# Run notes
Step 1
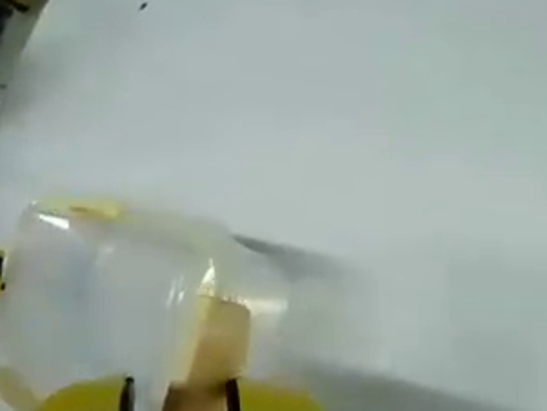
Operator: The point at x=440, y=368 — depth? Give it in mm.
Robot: roughly 138 mm
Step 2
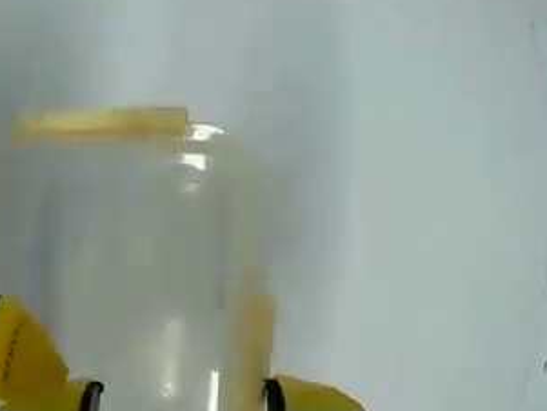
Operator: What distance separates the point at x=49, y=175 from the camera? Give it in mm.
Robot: roughly 177 mm
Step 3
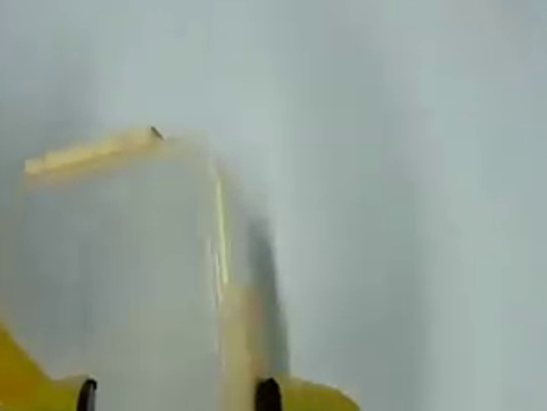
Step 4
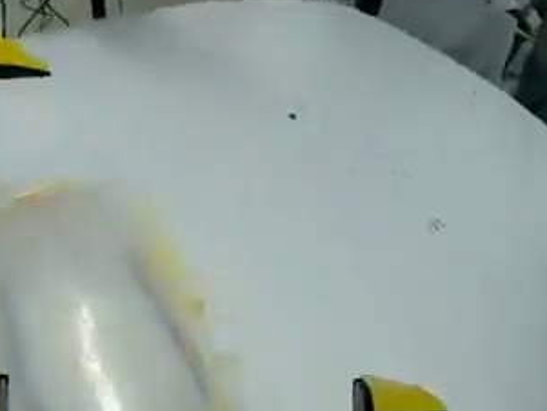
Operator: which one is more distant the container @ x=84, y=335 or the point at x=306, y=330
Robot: the point at x=306, y=330
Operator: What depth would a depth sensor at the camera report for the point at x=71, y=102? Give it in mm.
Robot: roughly 423 mm
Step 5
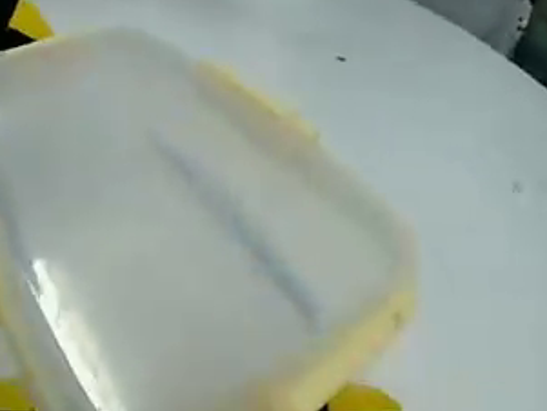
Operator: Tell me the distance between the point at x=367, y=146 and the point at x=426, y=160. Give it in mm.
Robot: roughly 52 mm
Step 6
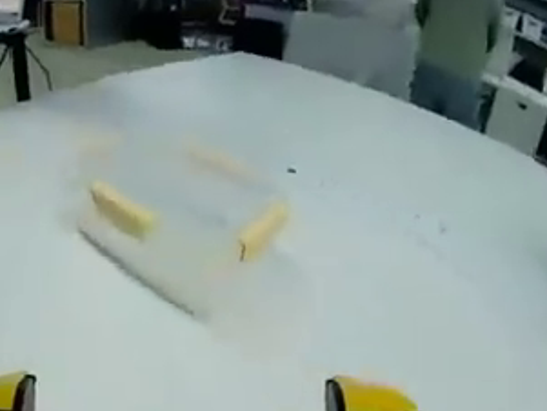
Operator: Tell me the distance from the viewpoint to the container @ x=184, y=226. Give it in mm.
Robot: roughly 369 mm
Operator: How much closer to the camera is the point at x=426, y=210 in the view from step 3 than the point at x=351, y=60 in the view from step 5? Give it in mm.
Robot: 208 mm
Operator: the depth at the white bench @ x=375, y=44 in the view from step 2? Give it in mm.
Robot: roughly 208 mm
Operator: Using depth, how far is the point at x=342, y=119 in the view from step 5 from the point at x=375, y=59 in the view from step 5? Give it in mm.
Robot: roughly 177 mm
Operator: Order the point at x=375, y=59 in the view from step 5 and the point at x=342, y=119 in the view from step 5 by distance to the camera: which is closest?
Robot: the point at x=342, y=119 in the view from step 5
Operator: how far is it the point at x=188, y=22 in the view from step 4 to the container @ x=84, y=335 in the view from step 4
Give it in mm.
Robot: roughly 664 mm
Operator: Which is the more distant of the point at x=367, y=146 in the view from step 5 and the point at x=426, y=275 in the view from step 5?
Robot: the point at x=367, y=146 in the view from step 5
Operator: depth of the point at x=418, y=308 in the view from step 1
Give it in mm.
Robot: roughly 152 mm
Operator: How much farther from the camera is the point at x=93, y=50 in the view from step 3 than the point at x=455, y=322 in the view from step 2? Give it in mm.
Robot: 39 mm
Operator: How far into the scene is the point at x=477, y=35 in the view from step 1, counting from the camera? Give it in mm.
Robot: roughly 171 mm
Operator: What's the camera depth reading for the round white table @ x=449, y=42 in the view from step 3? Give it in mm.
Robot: roughly 213 mm
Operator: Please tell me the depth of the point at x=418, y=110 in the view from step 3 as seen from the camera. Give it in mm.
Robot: roughly 204 mm
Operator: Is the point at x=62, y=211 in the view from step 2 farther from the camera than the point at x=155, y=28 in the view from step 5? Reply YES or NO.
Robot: NO
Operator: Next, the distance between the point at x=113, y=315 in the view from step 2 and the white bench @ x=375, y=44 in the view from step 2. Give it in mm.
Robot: roughly 212 mm
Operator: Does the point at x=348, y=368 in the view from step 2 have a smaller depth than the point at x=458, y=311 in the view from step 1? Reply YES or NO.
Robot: NO
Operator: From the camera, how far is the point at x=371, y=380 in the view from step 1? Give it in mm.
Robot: roughly 151 mm
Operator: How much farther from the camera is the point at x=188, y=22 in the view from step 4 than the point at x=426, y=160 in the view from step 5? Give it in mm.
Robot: 415 mm
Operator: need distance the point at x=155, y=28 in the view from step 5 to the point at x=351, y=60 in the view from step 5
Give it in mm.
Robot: roughly 212 mm
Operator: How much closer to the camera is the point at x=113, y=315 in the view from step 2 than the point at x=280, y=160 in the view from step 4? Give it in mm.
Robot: 213 mm
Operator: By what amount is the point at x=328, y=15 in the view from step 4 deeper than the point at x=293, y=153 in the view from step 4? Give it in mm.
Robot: roughly 490 mm
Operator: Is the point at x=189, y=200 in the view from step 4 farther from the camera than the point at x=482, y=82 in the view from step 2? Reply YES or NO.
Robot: YES
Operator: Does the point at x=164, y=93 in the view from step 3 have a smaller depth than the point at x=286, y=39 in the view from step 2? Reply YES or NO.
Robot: NO
